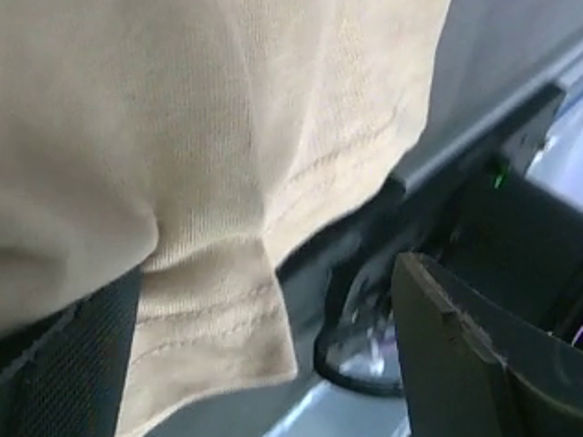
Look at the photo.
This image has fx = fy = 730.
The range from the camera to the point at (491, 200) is 319 mm.
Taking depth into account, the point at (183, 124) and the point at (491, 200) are 225 mm apart.
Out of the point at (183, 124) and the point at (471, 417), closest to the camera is the point at (471, 417).
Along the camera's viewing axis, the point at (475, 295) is 114 mm out.
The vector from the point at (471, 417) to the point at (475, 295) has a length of 24 mm.
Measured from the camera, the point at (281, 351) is 169 mm away.
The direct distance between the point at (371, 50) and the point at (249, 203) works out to 52 mm.
